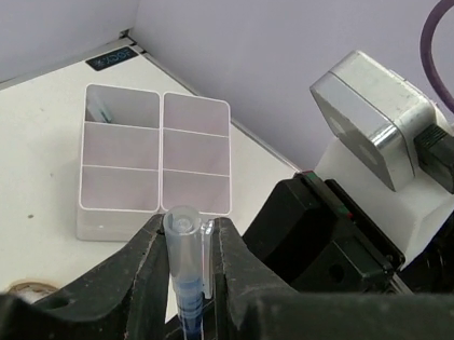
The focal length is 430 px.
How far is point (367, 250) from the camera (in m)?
0.162
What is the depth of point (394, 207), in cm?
16.5
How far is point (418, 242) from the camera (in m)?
0.165
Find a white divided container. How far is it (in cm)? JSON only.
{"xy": [121, 148], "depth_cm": 54.7}
